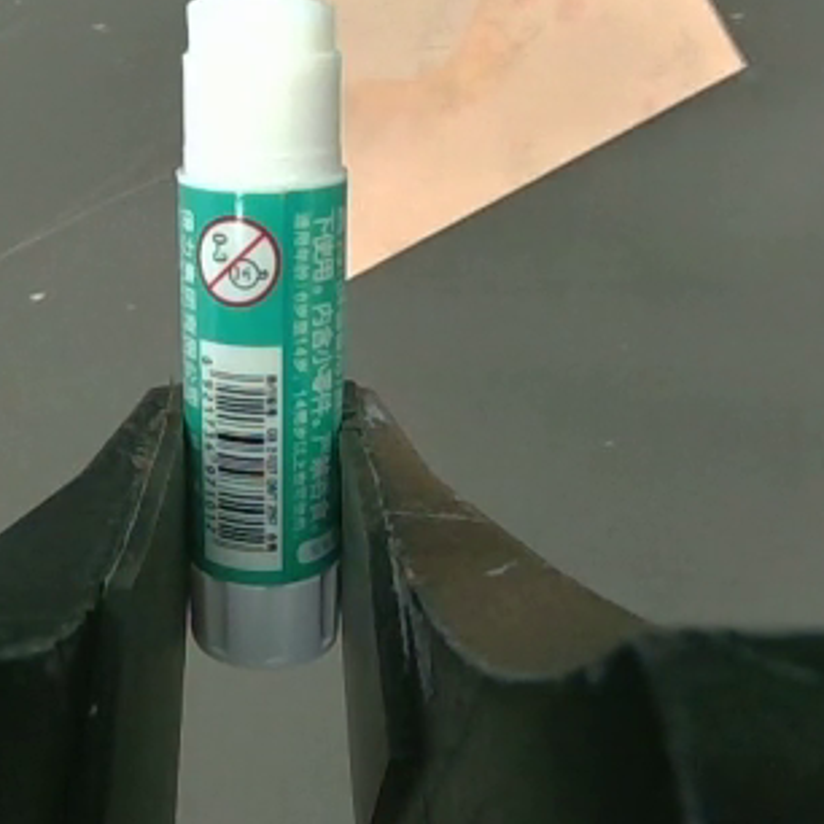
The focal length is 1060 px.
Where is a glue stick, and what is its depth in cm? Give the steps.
Location: (259, 179)
Opposite edges: (184, 327), (343, 327)
Span in pixels = 343 − 184 = 159 px
Real span ≈ 1.8 cm
Distance from the camera = focal length × real span / span in pixels = 1060 × 1.8 / 159 = 12.0 cm
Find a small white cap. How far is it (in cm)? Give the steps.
Location: (259, 52)
Opposite edges: (184, 88), (340, 88)
Span in pixels = 340 − 184 = 156 px
Real span ≈ 1.7 cm
Distance from the camera = focal length × real span / span in pixels = 1060 × 1.7 / 156 = 11.6 cm
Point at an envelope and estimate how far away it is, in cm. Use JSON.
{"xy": [523, 9], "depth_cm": 32.7}
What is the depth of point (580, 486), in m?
0.302
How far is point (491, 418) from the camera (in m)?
0.320
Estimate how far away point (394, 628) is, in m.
0.084
